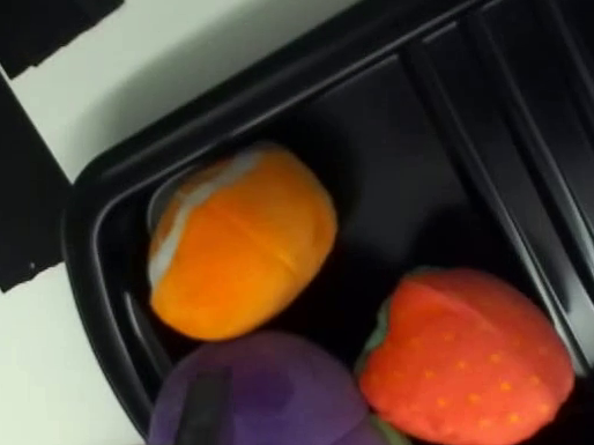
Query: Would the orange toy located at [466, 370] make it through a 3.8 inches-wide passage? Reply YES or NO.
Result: YES
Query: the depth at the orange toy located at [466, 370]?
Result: about 8.6 inches
